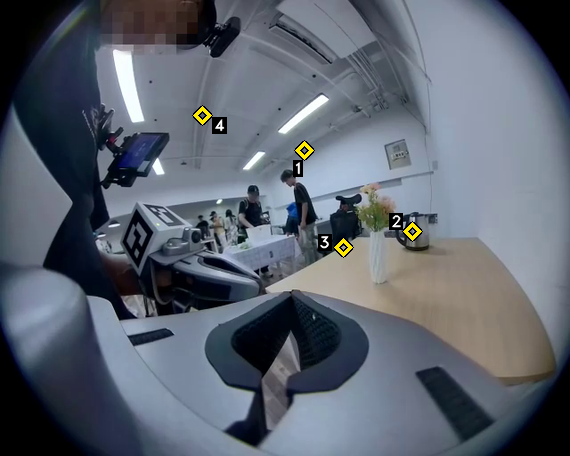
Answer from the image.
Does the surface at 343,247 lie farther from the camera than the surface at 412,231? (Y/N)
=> Y
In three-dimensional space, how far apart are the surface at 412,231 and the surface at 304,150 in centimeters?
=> Roughly 404 centimetres.
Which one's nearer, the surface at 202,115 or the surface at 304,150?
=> The surface at 202,115.
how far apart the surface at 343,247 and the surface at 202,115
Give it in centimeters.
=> Around 344 centimetres, point to point.
